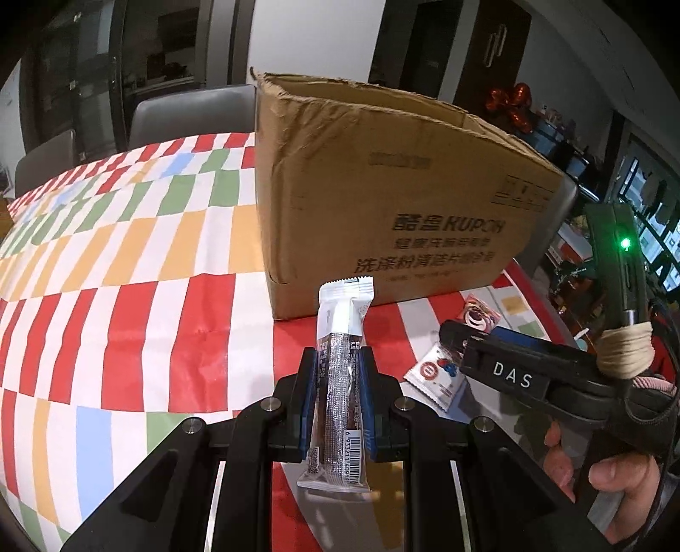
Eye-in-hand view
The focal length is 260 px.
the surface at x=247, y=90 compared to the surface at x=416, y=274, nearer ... the surface at x=416, y=274
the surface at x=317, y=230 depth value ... 13.0 cm
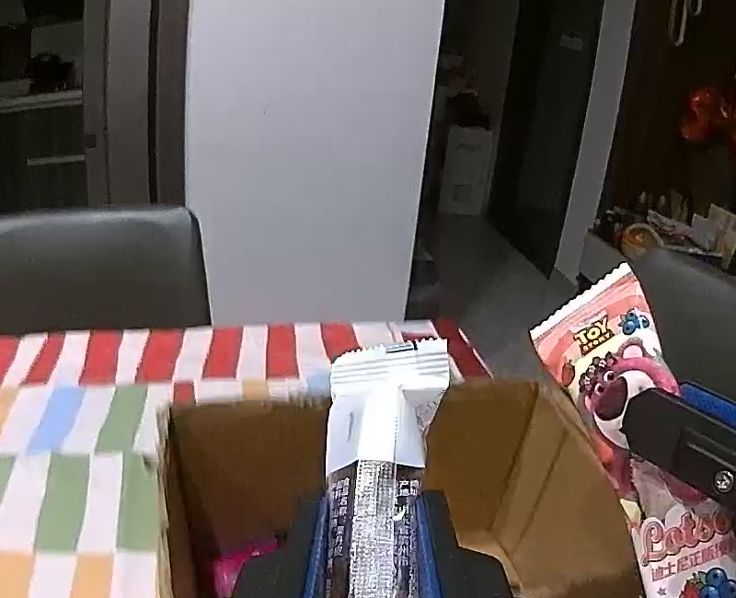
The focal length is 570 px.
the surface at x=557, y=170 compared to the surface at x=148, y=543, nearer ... the surface at x=148, y=543
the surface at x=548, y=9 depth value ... 288.4 cm
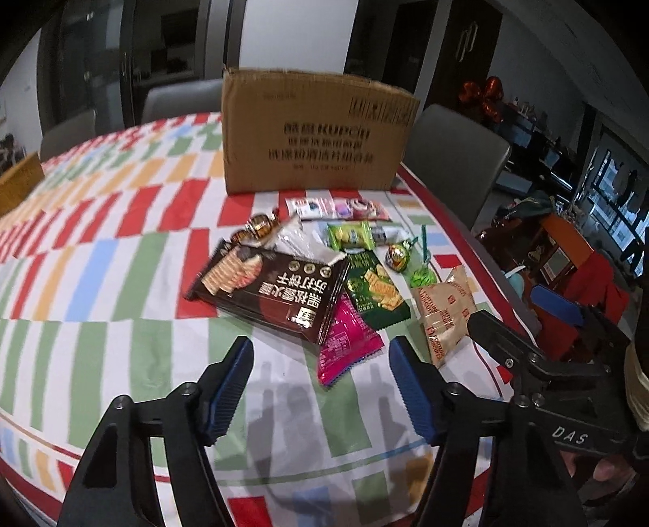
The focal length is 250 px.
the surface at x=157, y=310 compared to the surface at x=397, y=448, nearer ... the surface at x=397, y=448
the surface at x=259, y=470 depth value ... 11.2 cm
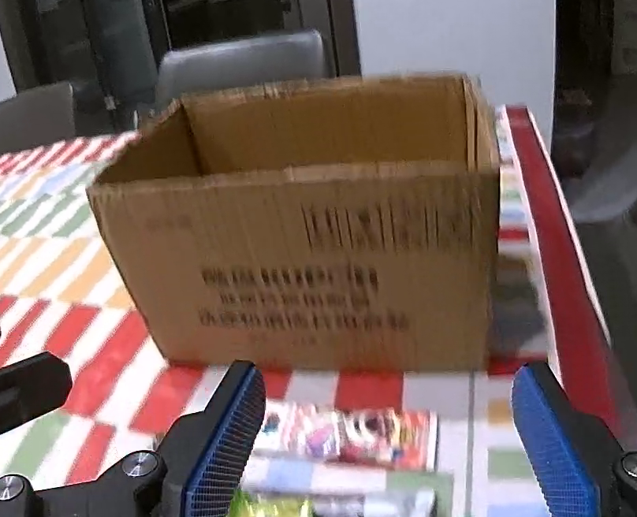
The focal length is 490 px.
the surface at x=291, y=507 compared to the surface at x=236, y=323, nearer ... the surface at x=291, y=507
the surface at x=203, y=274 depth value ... 27.8 cm
